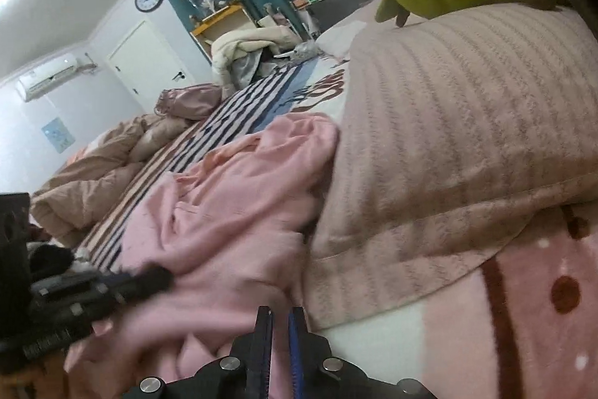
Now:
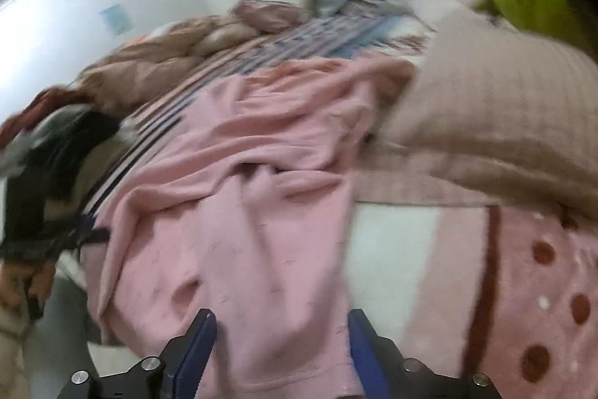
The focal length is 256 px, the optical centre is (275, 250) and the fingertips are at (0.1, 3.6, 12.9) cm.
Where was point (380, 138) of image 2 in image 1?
[319, 230]
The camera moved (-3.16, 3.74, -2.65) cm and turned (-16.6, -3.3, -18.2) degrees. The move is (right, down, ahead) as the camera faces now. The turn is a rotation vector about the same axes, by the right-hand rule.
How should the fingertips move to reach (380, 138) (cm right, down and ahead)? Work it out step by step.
Match in image 1: (319, 230)
Lens distortion: too large to triangulate
Depth by eye ≈ 15.2 cm
Right of the camera ≈ 7.1 cm
Down from the camera ≈ -7.6 cm
Offset = (right, down, depth) - fingertips = (7.1, -7.6, 15.2) - (0.1, 3.6, 12.9) = (7.0, -11.2, 2.3) cm
Between the fingers? no
